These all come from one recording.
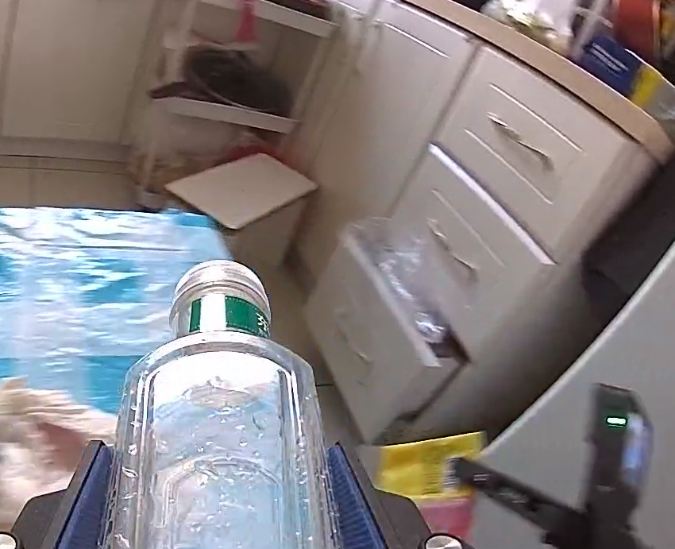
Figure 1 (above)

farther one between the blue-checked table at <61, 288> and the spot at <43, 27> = the spot at <43, 27>
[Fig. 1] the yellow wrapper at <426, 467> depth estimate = 37.9 cm
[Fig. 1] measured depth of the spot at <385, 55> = 98.1 cm
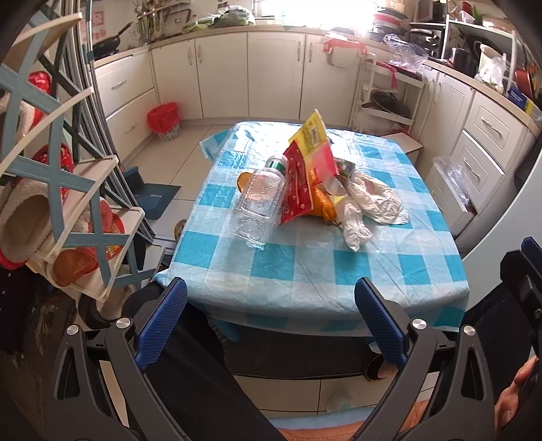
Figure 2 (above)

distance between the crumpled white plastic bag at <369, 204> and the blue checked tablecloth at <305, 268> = 15.9 cm
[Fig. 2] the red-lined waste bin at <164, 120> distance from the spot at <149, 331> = 154.3 cm
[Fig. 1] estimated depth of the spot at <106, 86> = 114.6 cm
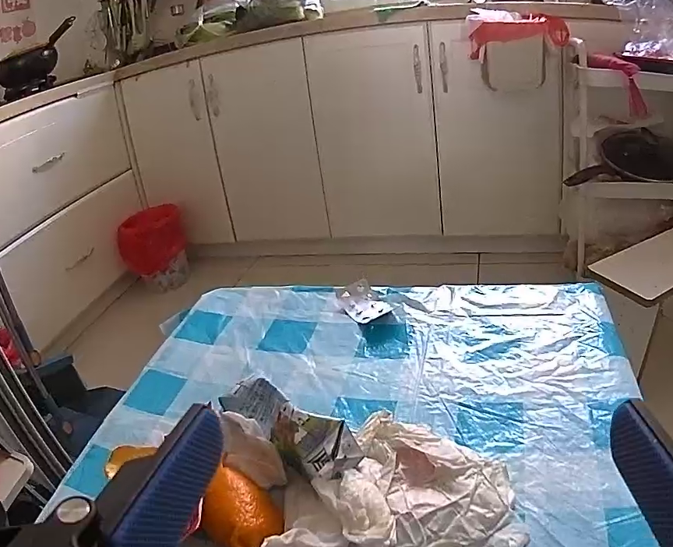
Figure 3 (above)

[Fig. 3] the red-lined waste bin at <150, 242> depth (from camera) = 154.3 cm
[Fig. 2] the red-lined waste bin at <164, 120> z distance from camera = 122.3 cm
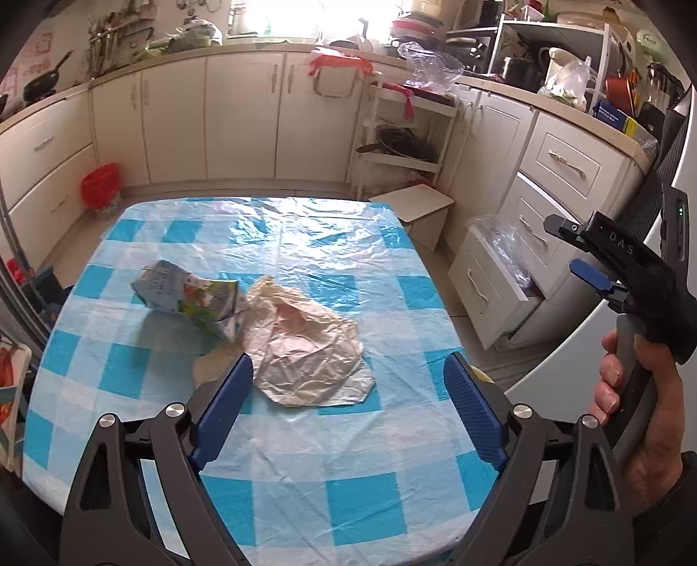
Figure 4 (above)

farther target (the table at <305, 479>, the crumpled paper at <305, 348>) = the crumpled paper
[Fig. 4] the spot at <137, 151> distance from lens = 97.0 cm
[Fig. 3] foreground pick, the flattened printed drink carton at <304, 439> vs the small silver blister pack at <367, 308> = the flattened printed drink carton
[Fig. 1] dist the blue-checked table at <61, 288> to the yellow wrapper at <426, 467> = 33.7 cm
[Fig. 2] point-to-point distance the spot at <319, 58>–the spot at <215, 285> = 140.1 cm
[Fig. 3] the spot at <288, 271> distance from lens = 160.7 cm
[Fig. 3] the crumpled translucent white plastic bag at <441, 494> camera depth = 30.1 cm
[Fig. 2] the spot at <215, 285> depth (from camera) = 25.0 cm
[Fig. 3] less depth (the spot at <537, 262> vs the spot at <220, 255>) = the spot at <537, 262>
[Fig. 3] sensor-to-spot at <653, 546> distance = 22.1 cm
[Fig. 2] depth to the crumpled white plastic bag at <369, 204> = 32.2 cm
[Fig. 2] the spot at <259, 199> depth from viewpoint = 27.4 cm
